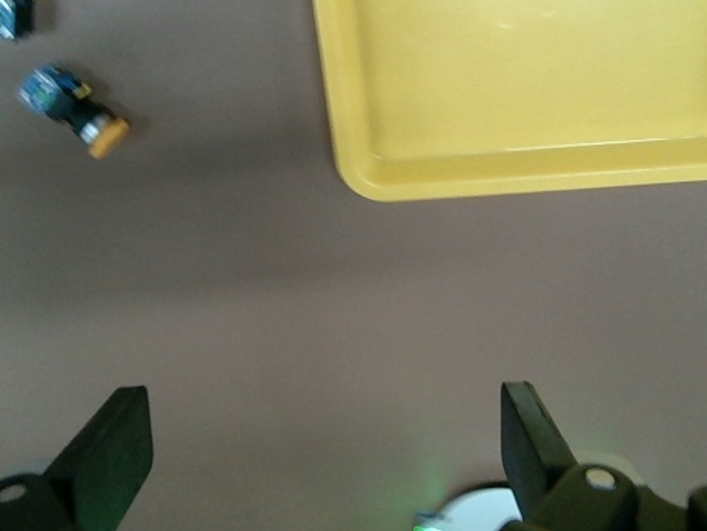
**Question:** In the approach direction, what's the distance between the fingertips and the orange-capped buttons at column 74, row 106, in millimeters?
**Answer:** Counting only the direction the gripper points, the orange-capped buttons at column 74, row 106 is ahead of the jaw tips by 316 millimeters.

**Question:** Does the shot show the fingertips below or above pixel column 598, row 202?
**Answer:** In the shot, the fingertips are below pixel column 598, row 202.

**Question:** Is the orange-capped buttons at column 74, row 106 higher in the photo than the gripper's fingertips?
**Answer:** Yes.

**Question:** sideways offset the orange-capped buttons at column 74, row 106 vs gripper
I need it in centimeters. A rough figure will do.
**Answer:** To be in line with the orange-capped buttons at column 74, row 106, the fingertips should slide 22 centimeters left.

